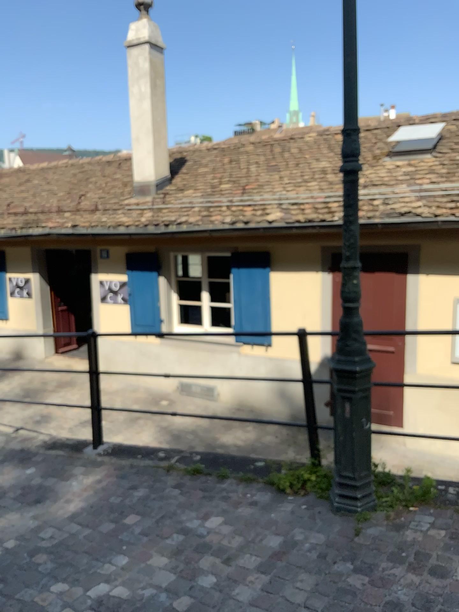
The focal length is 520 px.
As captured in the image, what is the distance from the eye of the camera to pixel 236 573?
248 cm

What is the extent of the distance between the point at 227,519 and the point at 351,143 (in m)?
2.19

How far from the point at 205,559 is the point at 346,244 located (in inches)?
70.4

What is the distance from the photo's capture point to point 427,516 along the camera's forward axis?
2779mm

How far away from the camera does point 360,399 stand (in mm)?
2795

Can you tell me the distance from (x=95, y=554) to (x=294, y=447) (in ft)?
5.11

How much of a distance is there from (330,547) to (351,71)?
241 centimetres

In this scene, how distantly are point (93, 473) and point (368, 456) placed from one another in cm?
210

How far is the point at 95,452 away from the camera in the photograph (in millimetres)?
4371

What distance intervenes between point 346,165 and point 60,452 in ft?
11.1

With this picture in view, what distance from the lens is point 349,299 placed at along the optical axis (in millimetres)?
2770

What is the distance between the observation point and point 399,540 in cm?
258

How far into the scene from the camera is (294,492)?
10.4 ft

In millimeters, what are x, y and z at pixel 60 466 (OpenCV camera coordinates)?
(-1366, 1296, 4137)

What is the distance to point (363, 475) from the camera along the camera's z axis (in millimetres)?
2867

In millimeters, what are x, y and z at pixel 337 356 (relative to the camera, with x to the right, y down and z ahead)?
(578, 282, 2801)

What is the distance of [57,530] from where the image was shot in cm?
306

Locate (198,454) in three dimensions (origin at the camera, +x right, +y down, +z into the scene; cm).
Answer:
(-24, 115, 395)
